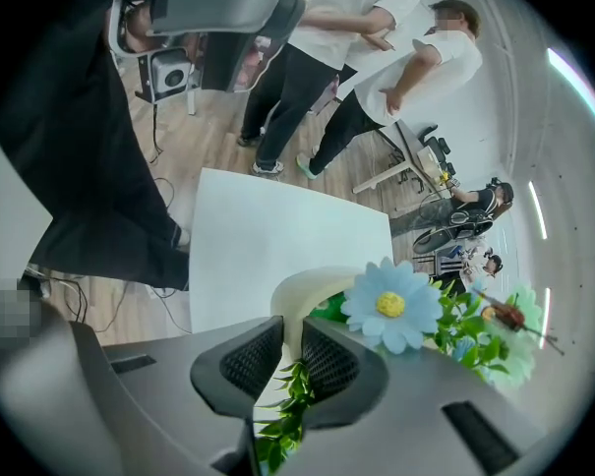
1. Guess how far the spot at pixel (254, 210) is from the lens. [centimetres] Leave out the unit.
30.0
2. Looking at this photo, what's the depth of the spot at pixel (225, 274) (centimetres)? Leave out the unit.
25.7
3. Can you tell if the spot at pixel (404, 166) is more than 62 centimetres away from the camera? Yes or no?
yes
4. Could you estimate how far the spot at pixel (381, 249) is from the camera (centimetres)? Leave out the unit.
48.2
5. Camera-to-spot at pixel (389, 193) range (centimetres)? Leave out the unit.
221.5
6. The spot at pixel (230, 235) nearer to the lens than the spot at pixel (369, 202)? Yes or no?
yes
